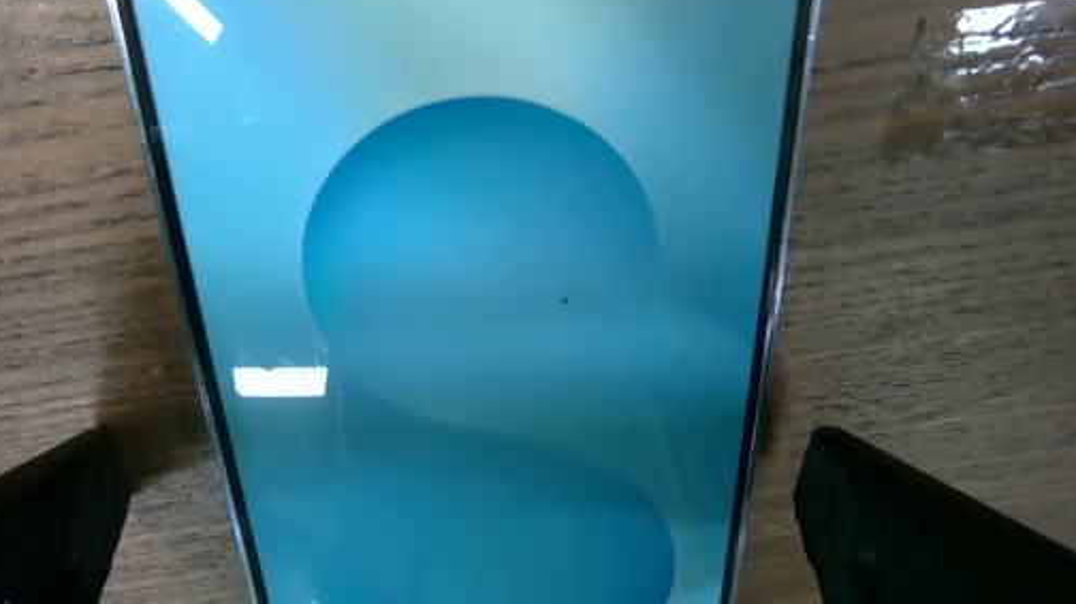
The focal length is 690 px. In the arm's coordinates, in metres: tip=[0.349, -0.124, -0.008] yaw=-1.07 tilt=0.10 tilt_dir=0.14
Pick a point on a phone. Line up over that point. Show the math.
Phone: pixel (468, 35)
Where the gripper would land: (460, 464)
Offset right in the picture ~ -0.001 m
Offset up in the picture ~ 0.057 m
Picture right, in the arm's axes = (cos(yaw), sin(yaw)) = (cos(-1.07), sin(-1.07)) = (0.480, -0.877)
Picture up, in the arm's axes = (-sin(yaw), cos(yaw)) = (0.877, 0.480)
Move = offset right * picture right + offset up * picture up = -0.001 * (0.480, -0.877) + 0.057 * (0.877, 0.480) = (0.050, 0.028) m
Target = tip + move = (0.349, -0.124) + (0.050, 0.028) = (0.399, -0.096) m
Length of the move = sqrt(0.050**2 + 0.028**2) = 0.057 m
Lined up before the move (within 0.02 m)? 0.057 >= 0.02, so no
